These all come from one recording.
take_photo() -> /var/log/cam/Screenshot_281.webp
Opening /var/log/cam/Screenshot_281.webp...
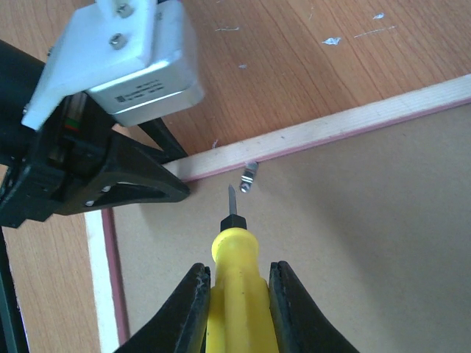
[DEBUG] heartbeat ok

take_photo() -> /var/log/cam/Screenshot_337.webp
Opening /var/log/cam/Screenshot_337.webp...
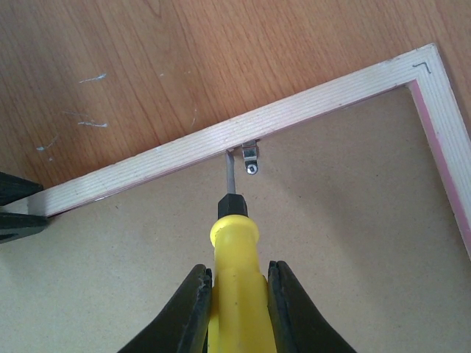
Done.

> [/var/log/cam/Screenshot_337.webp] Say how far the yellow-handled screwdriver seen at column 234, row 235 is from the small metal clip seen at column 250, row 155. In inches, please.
3.1
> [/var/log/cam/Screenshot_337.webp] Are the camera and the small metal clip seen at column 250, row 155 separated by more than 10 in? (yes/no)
no
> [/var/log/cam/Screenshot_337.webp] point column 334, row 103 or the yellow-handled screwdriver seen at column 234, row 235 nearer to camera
yellow-handled screwdriver seen at column 234, row 235
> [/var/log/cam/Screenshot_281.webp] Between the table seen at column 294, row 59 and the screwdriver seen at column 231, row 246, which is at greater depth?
table
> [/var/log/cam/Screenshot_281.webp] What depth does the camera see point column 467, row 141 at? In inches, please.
7.2
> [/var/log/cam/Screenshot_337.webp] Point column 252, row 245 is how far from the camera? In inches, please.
4.0
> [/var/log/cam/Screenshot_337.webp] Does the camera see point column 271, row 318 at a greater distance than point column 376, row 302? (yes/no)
no
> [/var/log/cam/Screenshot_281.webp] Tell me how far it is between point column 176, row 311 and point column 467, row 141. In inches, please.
8.2
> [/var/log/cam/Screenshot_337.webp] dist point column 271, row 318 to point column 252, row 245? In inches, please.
1.7
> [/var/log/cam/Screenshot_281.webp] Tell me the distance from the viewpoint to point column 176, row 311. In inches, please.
2.4
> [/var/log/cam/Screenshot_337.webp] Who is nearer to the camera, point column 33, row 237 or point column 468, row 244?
point column 468, row 244
